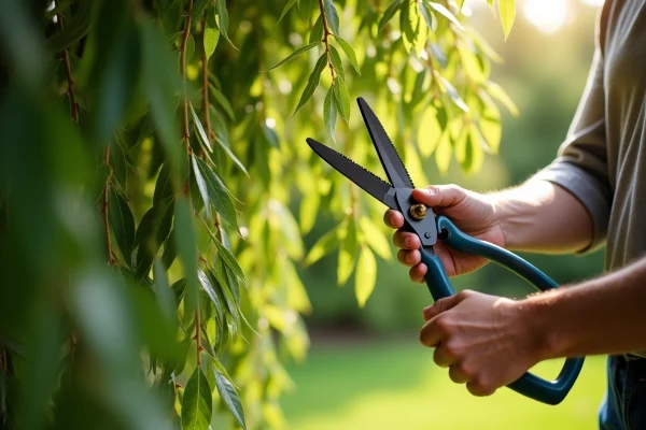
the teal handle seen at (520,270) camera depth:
0.984 m.
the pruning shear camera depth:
1.002 m.
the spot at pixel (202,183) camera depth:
0.894 m.
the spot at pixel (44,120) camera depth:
0.611 m.
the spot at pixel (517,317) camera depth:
0.844 m.
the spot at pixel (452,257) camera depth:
1.031 m.
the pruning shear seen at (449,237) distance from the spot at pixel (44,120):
0.475 m.
